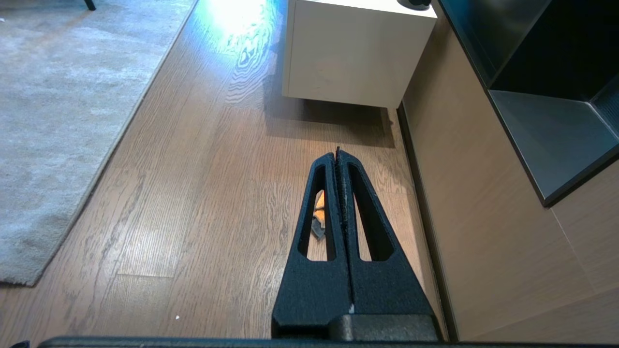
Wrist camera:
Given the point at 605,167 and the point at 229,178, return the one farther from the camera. The point at 229,178.
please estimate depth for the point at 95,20 1300 millimeters.
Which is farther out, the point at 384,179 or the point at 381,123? The point at 381,123.
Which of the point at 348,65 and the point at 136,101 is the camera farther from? The point at 136,101.
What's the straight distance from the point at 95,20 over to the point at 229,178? 1020 millimeters.
